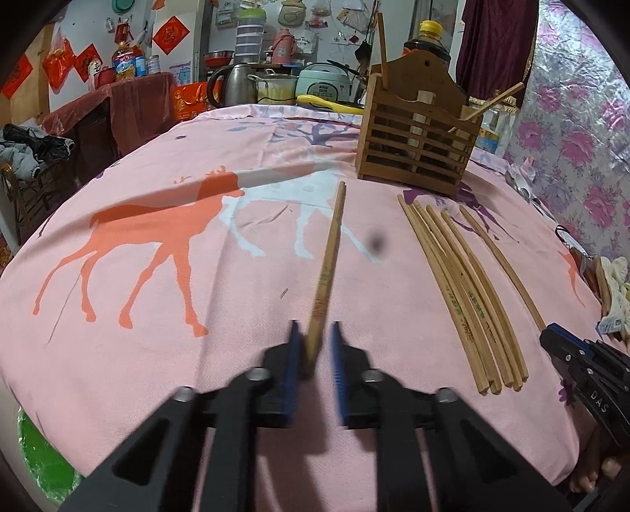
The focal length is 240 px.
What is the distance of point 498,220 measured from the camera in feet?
0.889

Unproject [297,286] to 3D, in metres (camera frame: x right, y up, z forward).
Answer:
(-0.012, -0.012, 0.150)

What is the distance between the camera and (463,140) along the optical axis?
0.233 metres

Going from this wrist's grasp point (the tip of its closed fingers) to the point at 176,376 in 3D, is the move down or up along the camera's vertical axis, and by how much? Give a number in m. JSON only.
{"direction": "down", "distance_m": 0.019}

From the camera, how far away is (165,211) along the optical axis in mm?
192

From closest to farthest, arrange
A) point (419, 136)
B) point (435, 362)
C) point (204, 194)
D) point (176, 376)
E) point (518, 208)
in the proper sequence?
point (176, 376), point (435, 362), point (204, 194), point (419, 136), point (518, 208)

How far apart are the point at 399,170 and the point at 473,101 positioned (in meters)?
0.986

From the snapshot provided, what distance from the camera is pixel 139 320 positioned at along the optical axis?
114 millimetres

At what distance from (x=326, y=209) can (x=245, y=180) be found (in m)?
0.092

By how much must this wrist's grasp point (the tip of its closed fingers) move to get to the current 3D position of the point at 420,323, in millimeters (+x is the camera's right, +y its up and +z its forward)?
(66, 0, 10)

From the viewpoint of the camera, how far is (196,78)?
153.4 cm

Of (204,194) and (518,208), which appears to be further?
(518,208)

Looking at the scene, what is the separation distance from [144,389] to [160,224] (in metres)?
0.144

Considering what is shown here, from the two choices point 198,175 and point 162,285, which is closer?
point 162,285

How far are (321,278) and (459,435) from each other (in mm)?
123

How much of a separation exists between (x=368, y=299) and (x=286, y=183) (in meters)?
0.162

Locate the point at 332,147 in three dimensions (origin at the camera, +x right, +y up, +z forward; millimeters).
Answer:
(24, 184, 338)

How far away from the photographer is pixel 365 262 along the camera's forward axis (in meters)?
0.175

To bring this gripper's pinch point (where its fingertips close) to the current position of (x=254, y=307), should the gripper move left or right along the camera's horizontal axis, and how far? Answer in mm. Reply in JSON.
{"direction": "left", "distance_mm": 35}

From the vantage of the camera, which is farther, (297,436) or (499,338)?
(499,338)

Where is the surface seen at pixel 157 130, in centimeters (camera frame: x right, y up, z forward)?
(-125.8, 109.5, 138.3)

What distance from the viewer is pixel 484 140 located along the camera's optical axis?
0.621 metres

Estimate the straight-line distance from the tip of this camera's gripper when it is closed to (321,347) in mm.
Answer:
11

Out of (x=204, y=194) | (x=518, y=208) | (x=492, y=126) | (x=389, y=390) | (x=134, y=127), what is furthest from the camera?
(x=134, y=127)

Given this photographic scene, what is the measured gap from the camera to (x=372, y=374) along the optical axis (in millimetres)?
82

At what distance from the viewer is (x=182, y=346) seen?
0.358ft

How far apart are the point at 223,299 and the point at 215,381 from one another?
0.051 metres
